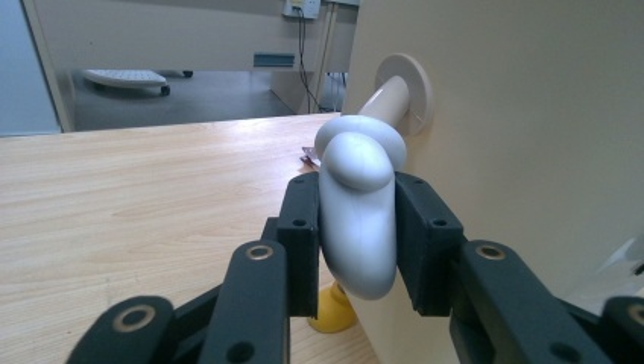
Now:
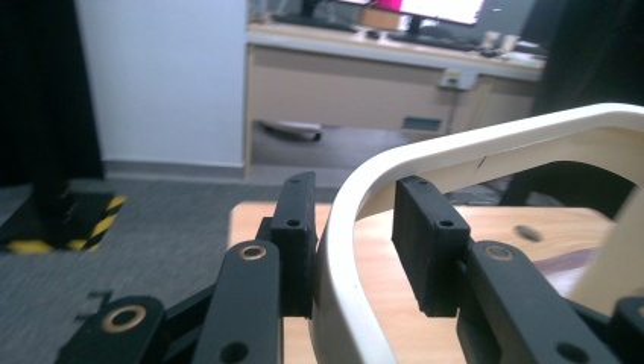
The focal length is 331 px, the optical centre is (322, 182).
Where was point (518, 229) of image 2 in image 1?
hidden
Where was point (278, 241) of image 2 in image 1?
on the gripper
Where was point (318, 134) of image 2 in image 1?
[165, 87]
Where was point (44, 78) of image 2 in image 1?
out of view
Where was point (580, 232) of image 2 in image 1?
hidden
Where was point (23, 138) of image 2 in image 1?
out of view
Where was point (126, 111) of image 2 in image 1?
out of view
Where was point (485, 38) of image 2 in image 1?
out of view
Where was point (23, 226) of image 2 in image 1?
out of view
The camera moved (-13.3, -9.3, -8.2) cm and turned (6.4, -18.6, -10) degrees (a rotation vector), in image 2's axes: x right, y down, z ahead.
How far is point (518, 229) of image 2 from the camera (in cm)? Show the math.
Same point in image 1: hidden, so can't triangulate
Estimated depth ≈ 63.2 cm
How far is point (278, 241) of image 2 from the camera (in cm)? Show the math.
Same point in image 1: it moves with the camera, so can't triangulate
Estimated depth ≈ 7.5 cm
